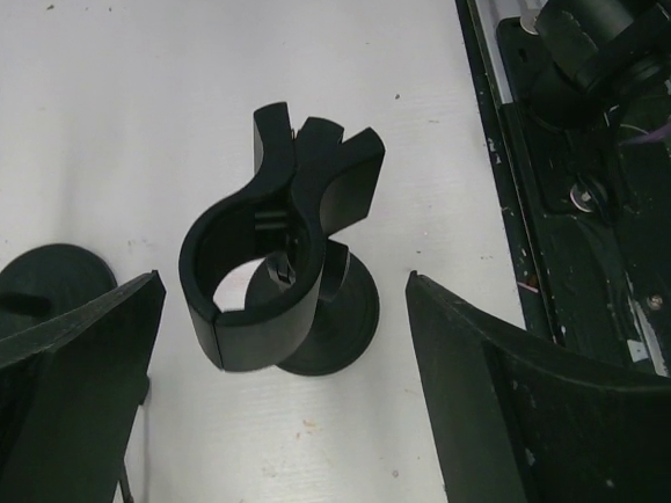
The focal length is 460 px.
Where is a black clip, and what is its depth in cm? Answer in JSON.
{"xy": [312, 187], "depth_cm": 15.7}
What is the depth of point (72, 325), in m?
0.099
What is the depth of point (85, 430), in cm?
9.7
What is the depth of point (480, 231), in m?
0.386
